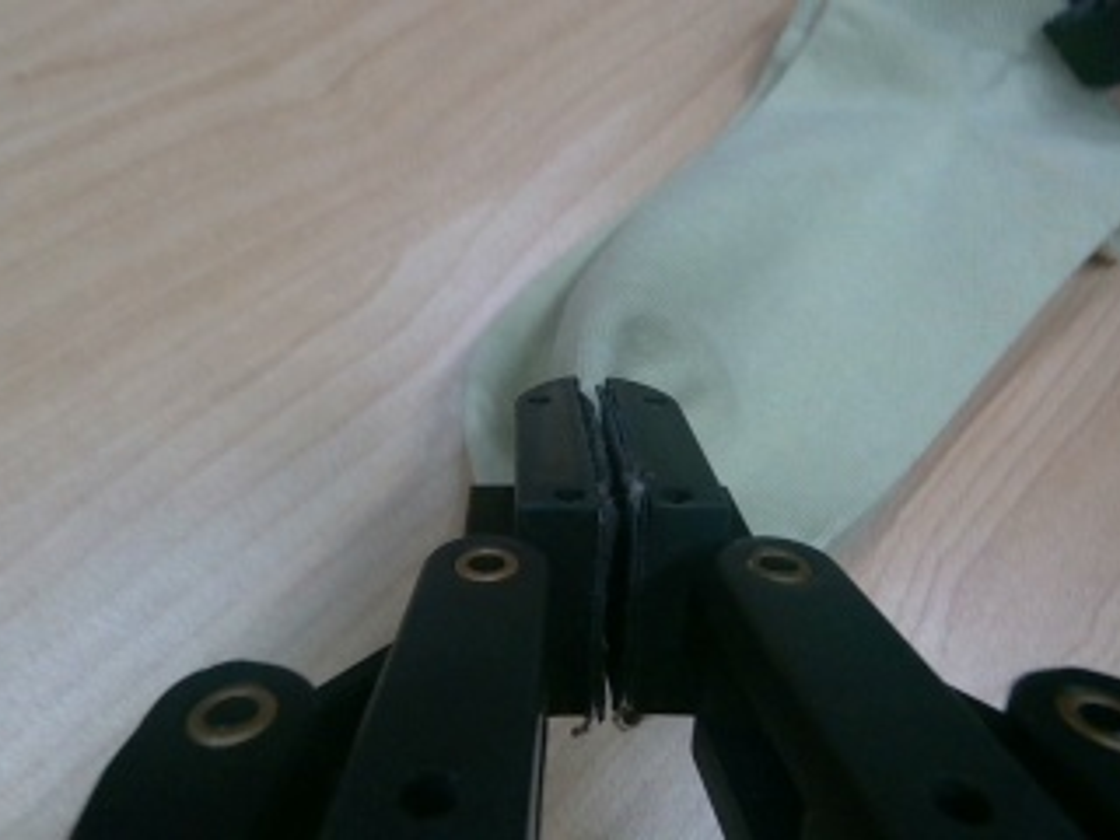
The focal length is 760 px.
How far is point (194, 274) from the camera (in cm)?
15.3
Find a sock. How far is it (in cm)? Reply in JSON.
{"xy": [859, 246], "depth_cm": 15.7}
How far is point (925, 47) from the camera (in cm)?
17.9
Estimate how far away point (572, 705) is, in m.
0.080
